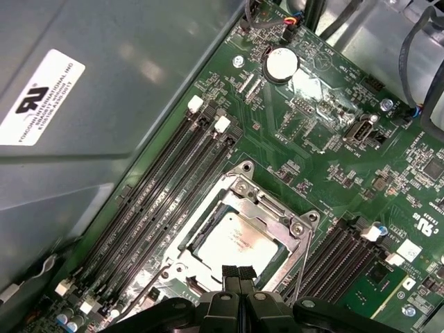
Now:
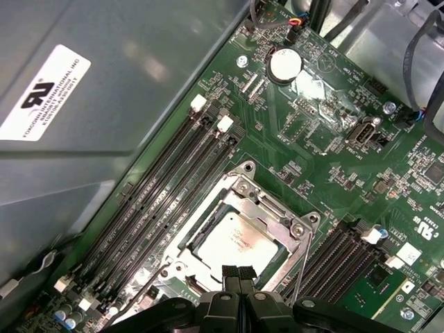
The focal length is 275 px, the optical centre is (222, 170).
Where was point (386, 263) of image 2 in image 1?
[386, 260]
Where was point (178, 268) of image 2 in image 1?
[179, 269]
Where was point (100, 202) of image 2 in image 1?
[100, 205]
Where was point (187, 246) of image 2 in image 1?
[187, 247]
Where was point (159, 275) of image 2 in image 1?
[160, 276]
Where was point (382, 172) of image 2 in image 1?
[381, 169]
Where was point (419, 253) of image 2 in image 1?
[419, 249]
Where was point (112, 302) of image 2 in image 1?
[113, 305]
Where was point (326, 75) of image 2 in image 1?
[322, 74]
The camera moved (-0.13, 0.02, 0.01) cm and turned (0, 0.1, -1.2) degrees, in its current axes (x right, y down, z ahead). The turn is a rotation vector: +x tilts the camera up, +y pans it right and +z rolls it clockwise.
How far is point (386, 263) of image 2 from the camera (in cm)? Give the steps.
Same point in image 1: (386, 260)
Lens distortion: small
With the camera's turn undone = (386, 260) rotated by (0, -0.1, 1.2) degrees = (383, 263)
Parallax in x = 383 − 386 = -3 px, too small to triangulate
Depth ≈ 16.8 cm
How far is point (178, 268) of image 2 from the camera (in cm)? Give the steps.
Same point in image 1: (179, 269)
Lens distortion: small
With the camera's turn undone = (179, 269) rotated by (0, -0.1, 1.2) degrees = (176, 268)
Parallax in x = 176 − 178 = -2 px, too small to triangulate
Depth ≈ 18.4 cm
